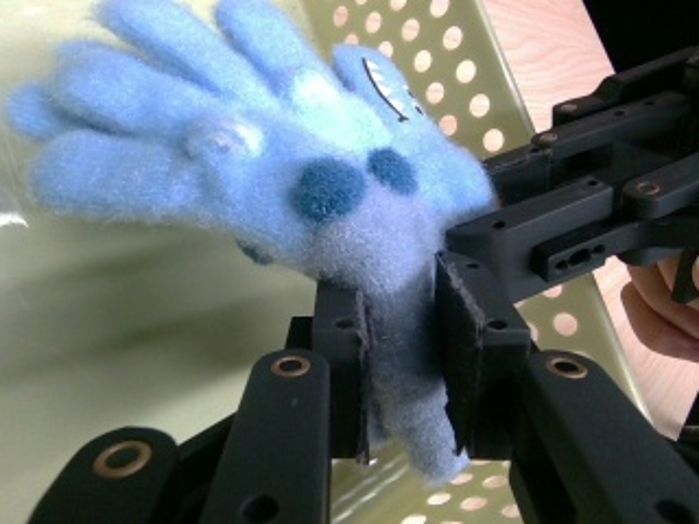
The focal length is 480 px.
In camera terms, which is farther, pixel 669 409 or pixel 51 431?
pixel 669 409

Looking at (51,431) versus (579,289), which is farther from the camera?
(579,289)

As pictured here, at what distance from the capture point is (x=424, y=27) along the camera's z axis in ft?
0.644

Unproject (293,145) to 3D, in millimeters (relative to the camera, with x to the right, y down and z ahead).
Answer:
(-11, -24, 97)

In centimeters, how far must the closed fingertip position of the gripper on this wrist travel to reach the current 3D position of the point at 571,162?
7.4

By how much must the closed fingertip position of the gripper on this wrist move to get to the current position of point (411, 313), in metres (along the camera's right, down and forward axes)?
(0.001, 0.003, -0.020)

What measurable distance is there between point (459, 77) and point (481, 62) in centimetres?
1.0

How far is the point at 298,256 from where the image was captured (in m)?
0.096

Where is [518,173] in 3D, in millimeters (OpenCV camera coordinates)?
(48, -25, 133)

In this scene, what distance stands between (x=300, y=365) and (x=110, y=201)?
53 millimetres

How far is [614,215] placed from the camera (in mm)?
115

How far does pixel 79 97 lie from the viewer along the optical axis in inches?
3.71

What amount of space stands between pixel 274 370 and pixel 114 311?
0.101m

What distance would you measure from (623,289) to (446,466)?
145 millimetres

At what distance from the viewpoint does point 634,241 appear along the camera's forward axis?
0.368 feet

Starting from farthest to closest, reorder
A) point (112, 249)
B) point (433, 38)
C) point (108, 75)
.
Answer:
1. point (433, 38)
2. point (112, 249)
3. point (108, 75)

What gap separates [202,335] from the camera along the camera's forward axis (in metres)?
0.163

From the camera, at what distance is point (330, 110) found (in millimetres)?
106

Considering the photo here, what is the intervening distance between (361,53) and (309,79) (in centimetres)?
2.6

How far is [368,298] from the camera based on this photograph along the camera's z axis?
0.302ft

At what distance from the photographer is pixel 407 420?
0.094 meters

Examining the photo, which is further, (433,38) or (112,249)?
(433,38)

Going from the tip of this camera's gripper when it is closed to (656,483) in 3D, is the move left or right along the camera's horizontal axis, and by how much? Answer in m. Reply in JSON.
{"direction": "right", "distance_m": 0.019}

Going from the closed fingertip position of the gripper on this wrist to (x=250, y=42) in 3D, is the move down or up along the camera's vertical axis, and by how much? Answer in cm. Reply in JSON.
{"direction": "up", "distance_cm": 5.7}

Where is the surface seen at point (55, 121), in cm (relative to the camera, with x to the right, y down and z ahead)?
(-5.9, -2.8, 9.6)

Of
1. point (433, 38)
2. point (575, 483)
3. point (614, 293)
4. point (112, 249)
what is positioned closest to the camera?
point (575, 483)
